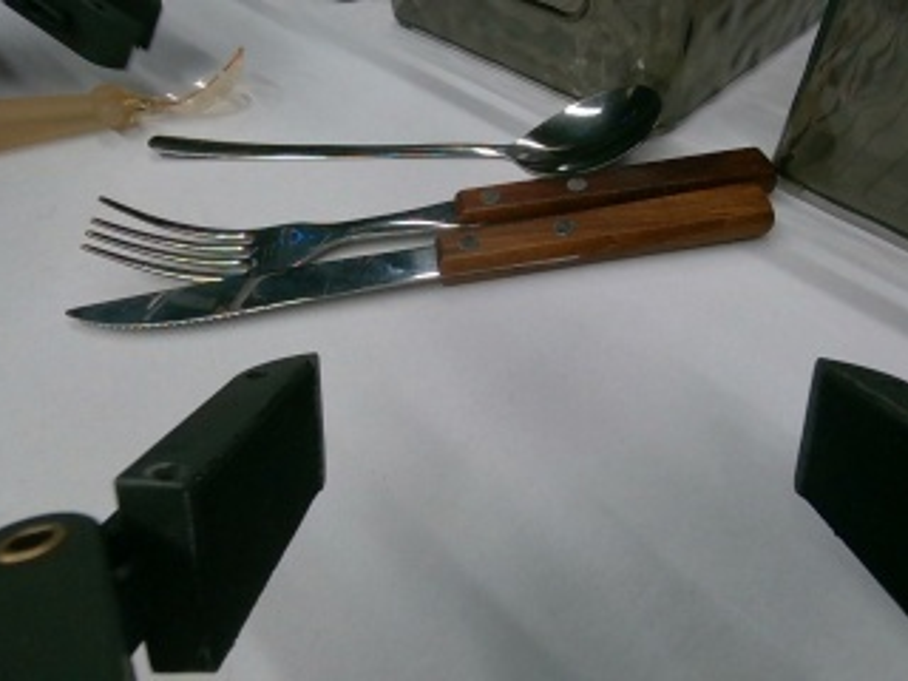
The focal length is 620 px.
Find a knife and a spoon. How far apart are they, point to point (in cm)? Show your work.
Knife: pixel (722, 214), depth ~ 17.2 cm
Spoon: pixel (602, 126), depth ~ 19.5 cm
Difference in the image plane ~ 4.4 cm
Depth difference = 19.5 - 17.2 = 2.3 cm
Distance = sqrt(difference in the image plane**2 + depth difference**2) = sqrt(4.4**2 + 2.3**2) = 5.0 cm
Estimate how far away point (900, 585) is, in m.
0.074
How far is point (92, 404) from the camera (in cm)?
15.8
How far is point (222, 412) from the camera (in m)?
0.077
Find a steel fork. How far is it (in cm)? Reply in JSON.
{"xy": [183, 251], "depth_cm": 19.1}
